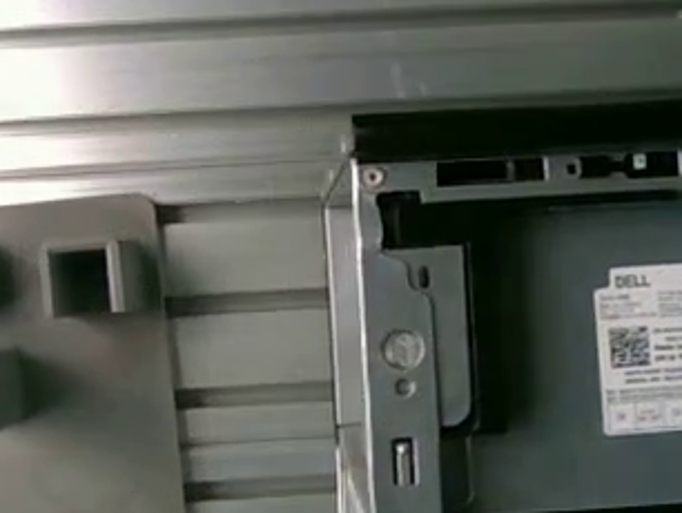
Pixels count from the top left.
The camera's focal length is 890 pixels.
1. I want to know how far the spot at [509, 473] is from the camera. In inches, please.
8.9 in
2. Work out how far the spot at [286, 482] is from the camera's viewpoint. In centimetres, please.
37.9 cm
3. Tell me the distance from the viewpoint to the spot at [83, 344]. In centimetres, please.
36.7 cm
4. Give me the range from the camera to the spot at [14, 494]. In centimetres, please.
36.3 cm
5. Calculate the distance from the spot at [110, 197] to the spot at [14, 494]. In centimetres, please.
13.0 cm
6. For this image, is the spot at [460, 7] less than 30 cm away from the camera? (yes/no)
No
